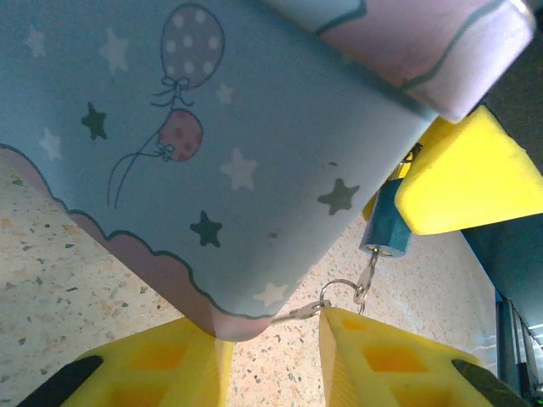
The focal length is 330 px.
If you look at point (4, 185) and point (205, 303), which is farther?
point (4, 185)

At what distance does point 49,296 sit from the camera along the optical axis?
0.328 ft

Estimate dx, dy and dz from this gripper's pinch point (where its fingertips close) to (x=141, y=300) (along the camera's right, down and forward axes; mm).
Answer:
(-49, 1, 27)

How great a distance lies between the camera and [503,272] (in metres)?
0.65

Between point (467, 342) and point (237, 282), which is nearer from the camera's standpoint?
point (237, 282)

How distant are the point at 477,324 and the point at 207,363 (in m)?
0.46

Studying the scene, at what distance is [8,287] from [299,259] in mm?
88

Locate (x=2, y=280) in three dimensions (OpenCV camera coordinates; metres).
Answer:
(-0.077, 0.022, 0.094)

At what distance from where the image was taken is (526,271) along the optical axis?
2.058 ft

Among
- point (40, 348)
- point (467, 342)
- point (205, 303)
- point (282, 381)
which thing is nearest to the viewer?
point (205, 303)

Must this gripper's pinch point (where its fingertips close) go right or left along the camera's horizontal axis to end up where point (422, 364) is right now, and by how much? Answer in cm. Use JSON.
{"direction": "right", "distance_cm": 2.8}

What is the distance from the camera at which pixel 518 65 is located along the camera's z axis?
0.10 m

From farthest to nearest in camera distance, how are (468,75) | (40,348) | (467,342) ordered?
1. (467,342)
2. (40,348)
3. (468,75)

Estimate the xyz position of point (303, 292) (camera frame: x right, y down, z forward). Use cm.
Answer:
(1.8, 5.2, 19.1)

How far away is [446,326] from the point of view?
33.3cm

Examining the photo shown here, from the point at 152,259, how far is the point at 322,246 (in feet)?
0.11

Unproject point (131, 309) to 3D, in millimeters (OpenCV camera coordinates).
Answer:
(-49, 38, 116)

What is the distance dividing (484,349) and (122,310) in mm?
430

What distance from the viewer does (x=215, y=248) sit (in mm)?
61

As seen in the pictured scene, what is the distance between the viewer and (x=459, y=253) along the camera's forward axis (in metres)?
0.53

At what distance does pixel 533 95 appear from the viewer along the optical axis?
96 millimetres

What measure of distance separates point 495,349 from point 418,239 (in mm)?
176

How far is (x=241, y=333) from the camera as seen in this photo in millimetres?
69

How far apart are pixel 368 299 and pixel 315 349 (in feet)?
0.27

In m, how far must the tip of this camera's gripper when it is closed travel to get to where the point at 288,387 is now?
0.08

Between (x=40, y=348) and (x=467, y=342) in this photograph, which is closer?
(x=40, y=348)

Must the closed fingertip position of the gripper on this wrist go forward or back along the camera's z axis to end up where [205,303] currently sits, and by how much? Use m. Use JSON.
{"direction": "back", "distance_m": 0.027}
